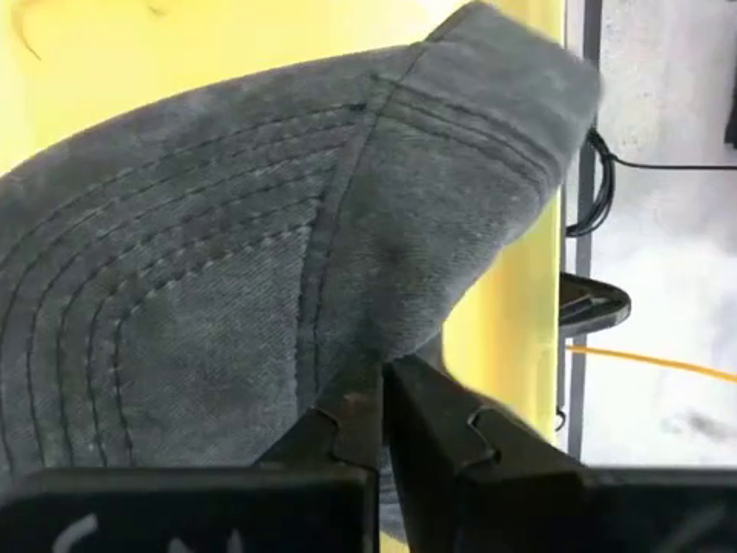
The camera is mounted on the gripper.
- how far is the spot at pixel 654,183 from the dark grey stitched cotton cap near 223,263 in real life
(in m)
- 1.920 meters
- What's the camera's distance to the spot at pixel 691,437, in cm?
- 222.7 centimeters
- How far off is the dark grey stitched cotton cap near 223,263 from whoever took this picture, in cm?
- 10.4 centimeters
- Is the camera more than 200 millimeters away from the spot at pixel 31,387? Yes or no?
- no
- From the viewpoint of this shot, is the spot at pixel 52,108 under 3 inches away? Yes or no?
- no
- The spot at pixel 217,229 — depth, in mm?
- 103 millimeters
